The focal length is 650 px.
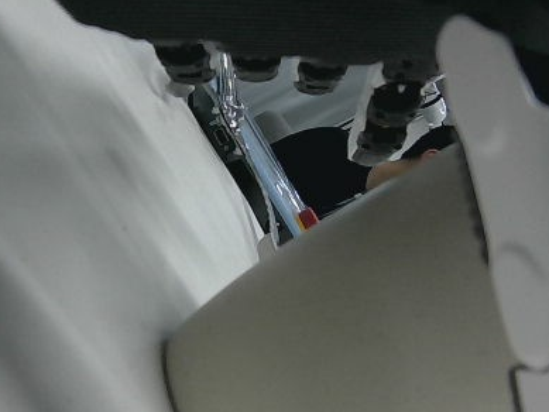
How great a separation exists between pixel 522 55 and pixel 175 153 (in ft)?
0.94

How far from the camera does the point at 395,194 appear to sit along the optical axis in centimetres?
16.4

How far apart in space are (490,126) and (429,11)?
1.7 centimetres

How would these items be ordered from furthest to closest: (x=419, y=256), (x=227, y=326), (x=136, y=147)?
(x=136, y=147) > (x=227, y=326) > (x=419, y=256)

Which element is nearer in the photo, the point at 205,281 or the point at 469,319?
the point at 469,319

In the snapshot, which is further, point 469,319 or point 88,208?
point 88,208

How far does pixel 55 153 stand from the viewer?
0.610ft

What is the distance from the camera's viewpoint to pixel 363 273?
0.510 ft

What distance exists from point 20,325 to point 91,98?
0.14m

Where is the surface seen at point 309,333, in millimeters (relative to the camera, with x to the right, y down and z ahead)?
(9, 31, 158)

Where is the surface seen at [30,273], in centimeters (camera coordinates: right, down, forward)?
(-5.2, 1.4, 13.8)

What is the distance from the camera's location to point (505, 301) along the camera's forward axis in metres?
0.09

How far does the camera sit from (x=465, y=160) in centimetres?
8.9

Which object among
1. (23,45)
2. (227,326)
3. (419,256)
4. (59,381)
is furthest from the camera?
(23,45)

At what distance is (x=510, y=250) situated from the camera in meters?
0.09

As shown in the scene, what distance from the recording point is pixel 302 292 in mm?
163

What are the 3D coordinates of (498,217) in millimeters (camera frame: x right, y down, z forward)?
(29, 2, 86)

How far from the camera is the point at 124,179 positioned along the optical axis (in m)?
0.24

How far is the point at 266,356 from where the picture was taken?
0.533 ft

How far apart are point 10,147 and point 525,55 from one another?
126 mm
